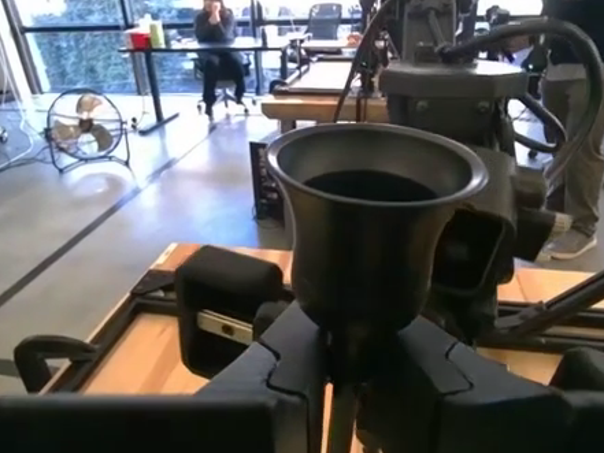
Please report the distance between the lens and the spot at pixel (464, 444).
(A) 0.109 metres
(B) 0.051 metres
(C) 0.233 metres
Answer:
(B)
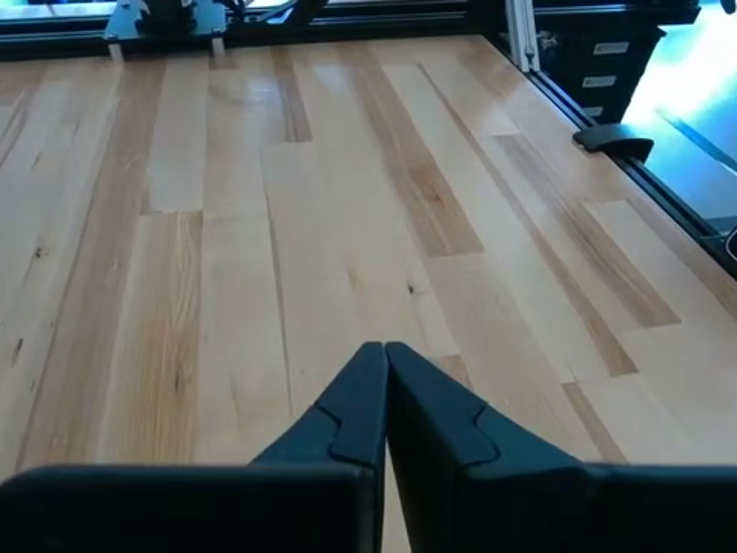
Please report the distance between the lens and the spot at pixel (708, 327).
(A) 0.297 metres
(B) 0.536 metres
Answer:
(A)
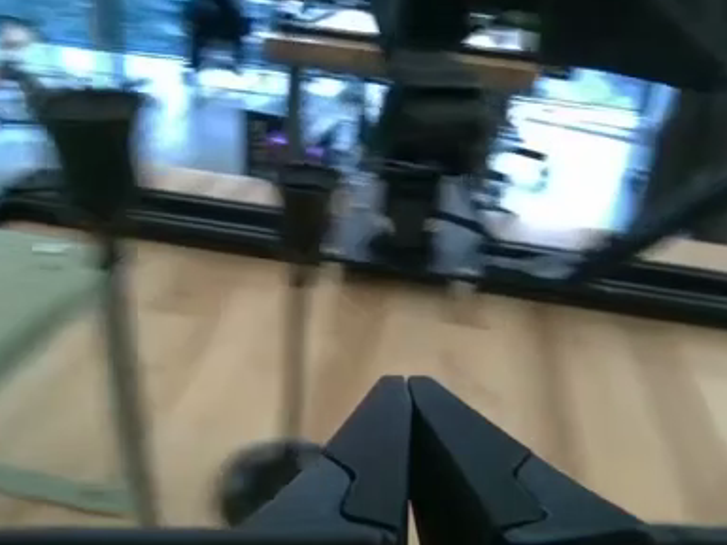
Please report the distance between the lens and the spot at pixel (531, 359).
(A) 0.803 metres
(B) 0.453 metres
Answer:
(B)
